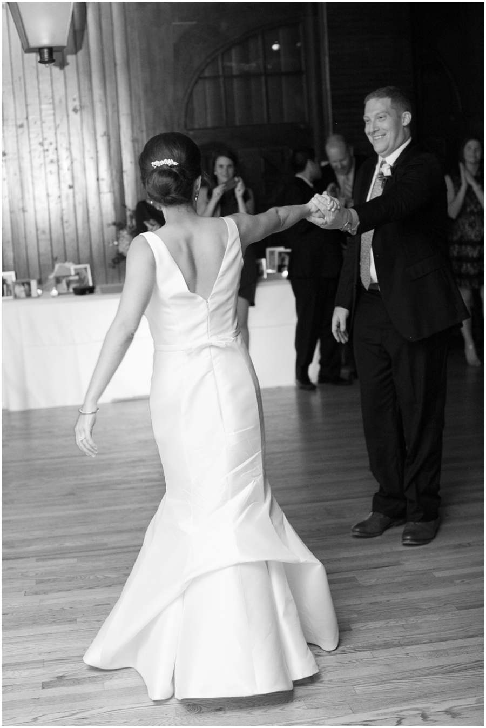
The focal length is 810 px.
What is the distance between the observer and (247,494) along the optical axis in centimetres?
227

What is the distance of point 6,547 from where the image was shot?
352cm

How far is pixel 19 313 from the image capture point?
6.32 m

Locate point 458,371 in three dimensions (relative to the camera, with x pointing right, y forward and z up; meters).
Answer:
(1.82, 6.81, -0.06)

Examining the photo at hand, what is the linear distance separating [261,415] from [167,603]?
60 cm

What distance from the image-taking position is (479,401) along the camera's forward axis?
5.70 meters

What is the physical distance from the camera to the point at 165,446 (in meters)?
2.33

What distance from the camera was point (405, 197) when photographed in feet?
9.77

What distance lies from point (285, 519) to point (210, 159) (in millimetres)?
4326

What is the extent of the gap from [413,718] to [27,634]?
1318mm

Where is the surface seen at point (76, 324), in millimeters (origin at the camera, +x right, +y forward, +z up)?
(-1316, 6367, 316)

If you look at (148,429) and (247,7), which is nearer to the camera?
(148,429)

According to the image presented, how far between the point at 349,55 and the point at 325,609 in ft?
22.8

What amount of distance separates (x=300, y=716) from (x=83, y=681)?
67 cm

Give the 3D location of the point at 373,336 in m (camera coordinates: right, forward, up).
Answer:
(0.54, 3.35, 0.11)

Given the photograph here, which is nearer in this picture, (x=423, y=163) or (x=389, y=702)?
(x=389, y=702)

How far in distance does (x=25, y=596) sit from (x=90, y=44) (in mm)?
6644

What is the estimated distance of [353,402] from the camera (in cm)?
597

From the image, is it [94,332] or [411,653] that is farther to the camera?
[94,332]

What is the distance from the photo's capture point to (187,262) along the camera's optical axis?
7.17 ft

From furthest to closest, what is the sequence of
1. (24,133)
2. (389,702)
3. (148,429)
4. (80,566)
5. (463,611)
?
1. (24,133)
2. (148,429)
3. (80,566)
4. (463,611)
5. (389,702)

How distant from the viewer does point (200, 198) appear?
5918 mm

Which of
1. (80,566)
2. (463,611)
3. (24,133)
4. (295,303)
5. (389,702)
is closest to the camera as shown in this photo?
(389,702)
